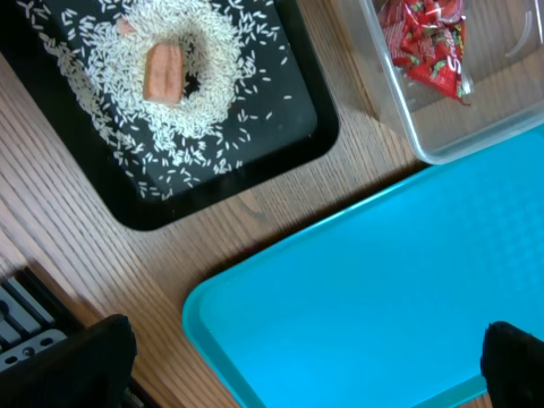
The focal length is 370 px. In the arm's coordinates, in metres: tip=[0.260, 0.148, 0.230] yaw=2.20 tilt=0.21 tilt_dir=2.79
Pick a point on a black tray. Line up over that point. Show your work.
Black tray: pixel (289, 143)
Spot straight below the gripper: (261, 152)
Error right in the picture: about 0.023 m
Error up in the picture: about 0.008 m
Picture right, in the arm's axes = (cos(yaw), sin(yaw)) = (cos(2.20), sin(2.20)) = (-0.589, 0.808)
Picture up, in the arm's axes = (-sin(yaw), cos(yaw)) = (-0.808, -0.589)
Move = error right * picture right + error up * picture up = 0.023 * (-0.589, 0.808) + 0.008 * (-0.808, -0.589) = (-0.020, 0.014) m
New position = tip + move = (0.260, 0.148) + (-0.020, 0.014) = (0.240, 0.162) m
Length of the move = sqrt((-0.020)^2 + 0.014^2) = 0.024 m
Lined up already (within 0.02 m)? 0.024 >= 0.02, so no
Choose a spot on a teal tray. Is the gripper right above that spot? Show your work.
Teal tray: pixel (342, 322)
Spot straight below the gripper: (261, 152)
Error right in the picture: about 0.079 m
Error up in the picture: about -0.184 m
Picture right, in the arm's axes = (cos(yaw), sin(yaw)) = (cos(2.20), sin(2.20)) = (-0.589, 0.808)
Picture up, in the arm's axes = (-sin(yaw), cos(yaw)) = (-0.808, -0.589)
Move = error right * picture right + error up * picture up = 0.079 * (-0.589, 0.808) + (-0.184) * (-0.808, -0.589) = (0.102, 0.172) m
New position = tip + move = (0.260, 0.148) + (0.102, 0.172) = (0.362, 0.320) m
Length of the move = sqrt(0.102^2 + 0.172^2) = 0.200 m
Lined up (within 0.02 m)? 0.200 >= 0.02, so no
